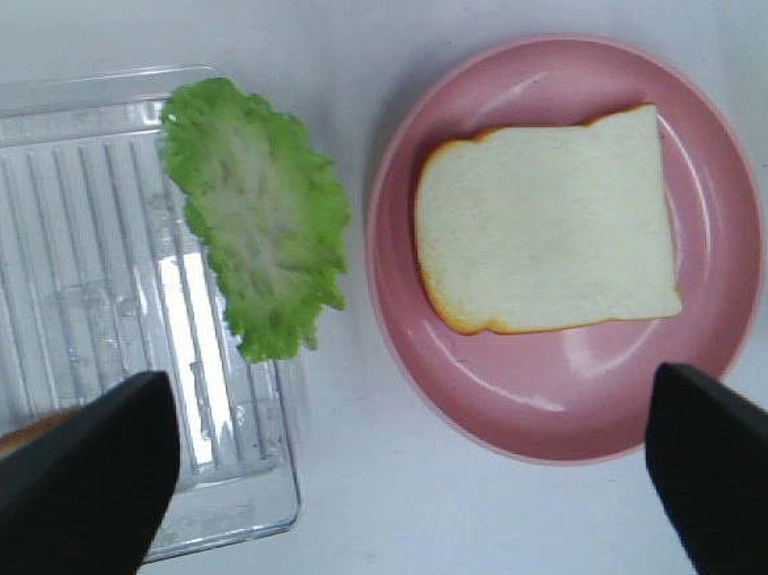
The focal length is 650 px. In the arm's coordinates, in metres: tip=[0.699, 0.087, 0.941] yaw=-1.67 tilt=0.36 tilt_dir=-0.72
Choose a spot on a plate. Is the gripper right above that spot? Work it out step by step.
Plate: at (553, 395)
Spot straight below the gripper: (335, 304)
Error right in the image ≈ 0.125 m
Error up in the image ≈ -0.064 m
Image right, in the arm's axes = (cos(yaw), sin(yaw)) = (cos(-1.67), sin(-1.67)) = (-0.099, -0.995)
Image up, in the arm's axes = (-sin(yaw), cos(yaw)) = (0.995, -0.099)
Move = error right · image right + error up · image up = 0.125 · (-0.099, -0.995) + (-0.064) · (0.995, -0.099) = (-0.076, -0.118) m
Goal = tip + move = (0.699, 0.087) + (-0.076, -0.118) = (0.623, -0.031) m
Distance to move = √((-0.076)² + (-0.118)²) = 0.140 m
Lined up (within 0.02 m)? 0.140 ≥ 0.02, so no
